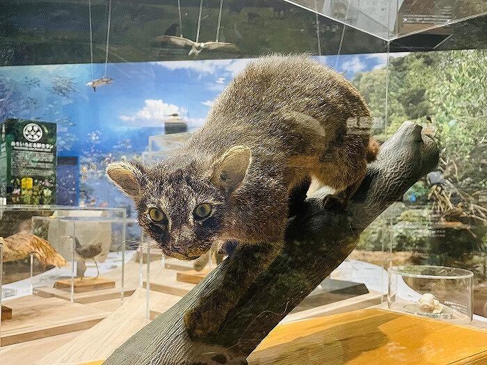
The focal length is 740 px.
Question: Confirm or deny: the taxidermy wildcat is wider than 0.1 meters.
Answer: yes

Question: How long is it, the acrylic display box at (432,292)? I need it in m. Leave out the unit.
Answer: 0.18

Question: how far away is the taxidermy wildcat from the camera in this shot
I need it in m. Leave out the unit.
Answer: 1.09

